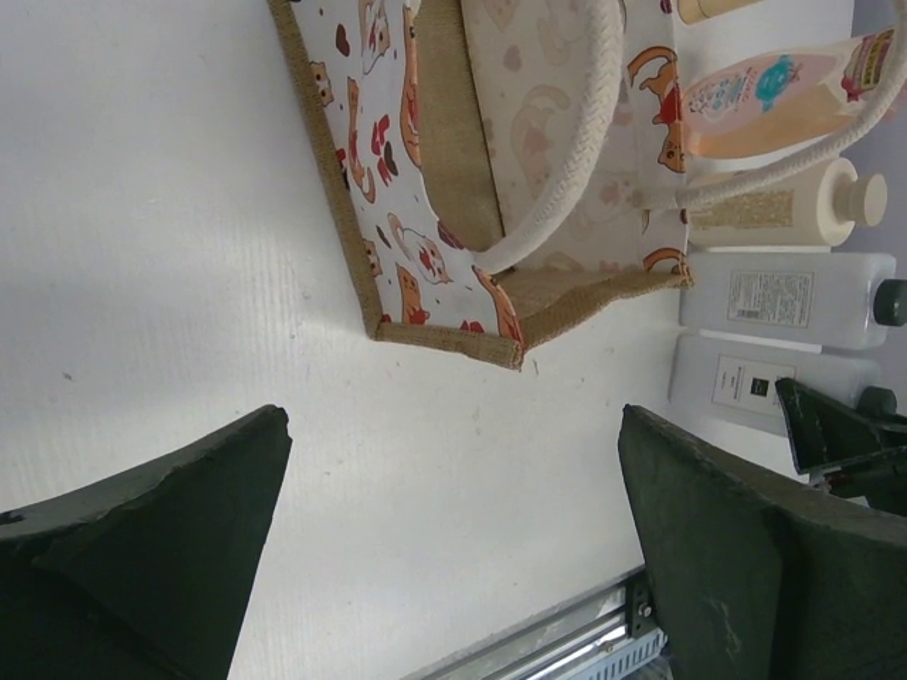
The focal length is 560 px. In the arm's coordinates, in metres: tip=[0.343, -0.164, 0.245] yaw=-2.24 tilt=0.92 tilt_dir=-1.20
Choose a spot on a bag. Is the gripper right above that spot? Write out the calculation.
Bag: at (517, 169)
Spot straight below the gripper: (252, 338)
Error right in the image ≈ 0.170 m
Error up in the image ≈ 0.110 m
Image right, in the arm's axes = (cos(yaw), sin(yaw)) = (cos(-2.24), sin(-2.24)) = (-0.620, -0.784)
Image up, in the arm's axes = (-sin(yaw), cos(yaw)) = (0.784, -0.620)
Move = error right * image right + error up * image up = 0.170 * (-0.620, -0.784) + 0.110 * (0.784, -0.620) = (-0.019, -0.201) m
Goal = tip + move = (0.343, -0.164) + (-0.019, -0.201) = (0.324, -0.365) m
Distance to move = sqrt((-0.019)^2 + (-0.201)^2) = 0.202 m
Lined up (within 0.02 m)? 0.202 >= 0.02, so no
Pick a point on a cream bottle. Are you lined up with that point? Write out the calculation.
Cream bottle: at (814, 208)
Spot straight below the gripper: (252, 338)
Error right in the image ≈ 0.391 m
Error up in the image ≈ 0.091 m
Image right, in the arm's axes = (cos(yaw), sin(yaw)) = (cos(-2.24), sin(-2.24)) = (-0.620, -0.784)
Image up, in the arm's axes = (-sin(yaw), cos(yaw)) = (0.784, -0.620)
Move = error right * image right + error up * image up = 0.391 * (-0.620, -0.784) + 0.091 * (0.784, -0.620) = (-0.171, -0.363) m
Goal = tip + move = (0.343, -0.164) + (-0.171, -0.363) = (0.172, -0.527) m
Distance to move = sqrt((-0.171)^2 + (-0.363)^2) = 0.401 m
Lined up (within 0.02 m)? 0.401 >= 0.02, so no
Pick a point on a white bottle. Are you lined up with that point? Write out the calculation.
White bottle: at (817, 298)
Spot straight below the gripper: (252, 338)
Error right in the image ≈ 0.406 m
Error up in the image ≈ 0.022 m
Image right, in the arm's axes = (cos(yaw), sin(yaw)) = (cos(-2.24), sin(-2.24)) = (-0.620, -0.784)
Image up, in the arm's axes = (-sin(yaw), cos(yaw)) = (0.784, -0.620)
Move = error right * image right + error up * image up = 0.406 * (-0.620, -0.784) + 0.022 * (0.784, -0.620) = (-0.234, -0.332) m
Goal = tip + move = (0.343, -0.164) + (-0.234, -0.332) = (0.109, -0.496) m
Distance to move = sqrt((-0.234)^2 + (-0.332)^2) = 0.406 m
Lined up (within 0.02 m)? 0.406 >= 0.02, so no
